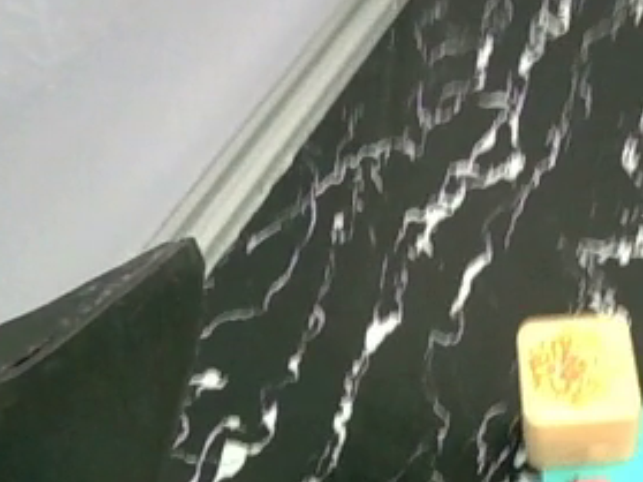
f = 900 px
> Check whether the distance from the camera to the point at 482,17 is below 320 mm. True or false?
false
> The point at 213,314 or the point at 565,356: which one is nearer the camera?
the point at 565,356
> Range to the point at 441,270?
571 mm
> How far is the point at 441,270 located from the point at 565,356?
149 mm
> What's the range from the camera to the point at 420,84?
671 mm
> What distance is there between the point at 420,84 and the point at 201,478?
324 mm
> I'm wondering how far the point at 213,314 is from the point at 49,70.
171 mm
